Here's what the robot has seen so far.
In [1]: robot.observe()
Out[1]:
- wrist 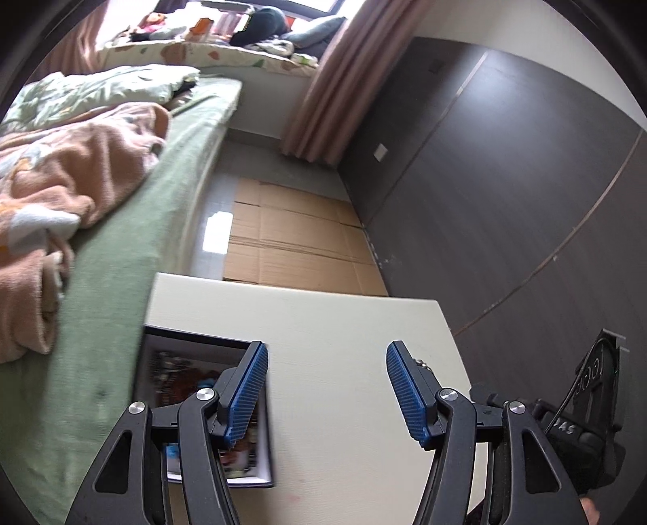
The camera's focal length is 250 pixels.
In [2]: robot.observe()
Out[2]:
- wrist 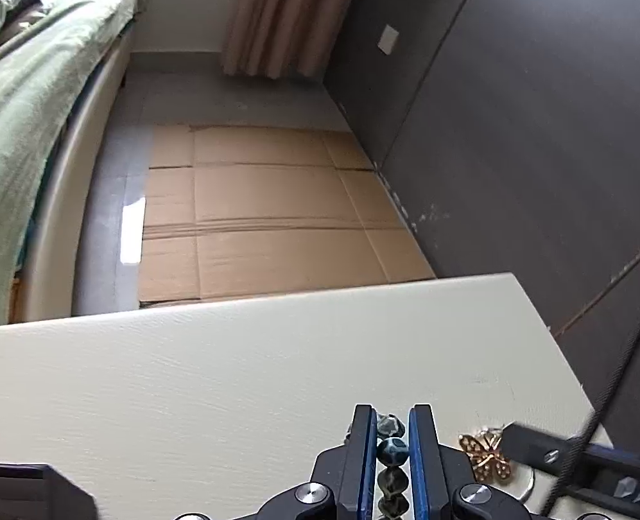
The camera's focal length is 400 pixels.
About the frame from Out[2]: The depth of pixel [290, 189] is one hundred six centimetres.
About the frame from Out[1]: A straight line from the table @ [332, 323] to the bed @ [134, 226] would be thirty centimetres long.
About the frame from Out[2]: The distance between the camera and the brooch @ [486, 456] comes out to nineteen centimetres.
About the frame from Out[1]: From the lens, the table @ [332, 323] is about thirty-one centimetres away.
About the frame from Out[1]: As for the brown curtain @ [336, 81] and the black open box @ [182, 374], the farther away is the brown curtain.
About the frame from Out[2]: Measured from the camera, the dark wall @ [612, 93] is forty-nine centimetres away.
